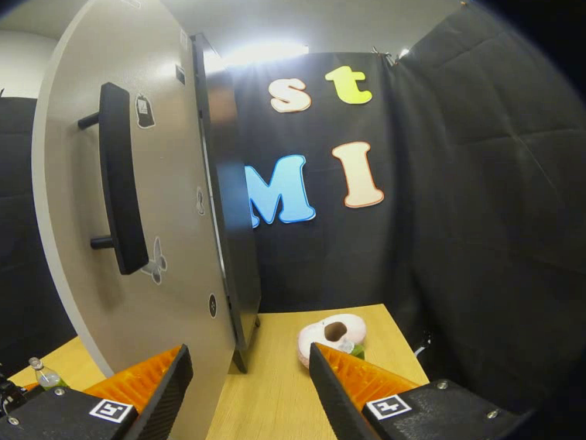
How far back from the lens is the surface at x=214, y=268 in inches? Number only.
15.5

How far back from the lens is the surface at x=284, y=115 in inches? Number only.
39.8

How far back from the lens is the surface at x=436, y=113 in inches? Number only.
30.0

How far back from the lens is the surface at x=269, y=375 in inches? Number only.
19.5

How far back from the lens is the surface at x=179, y=109 in inches? Number only.
12.1

How far back from the lens is the surface at x=80, y=115 in inches? Number only.
4.3

Measure how far the surface at x=80, y=115 and the surface at x=368, y=314 are from each other. In inches, please. Number only.
35.4

Where along the depth axis is the surface at x=368, y=314, counting from the camera in inches? Number only.
30.4

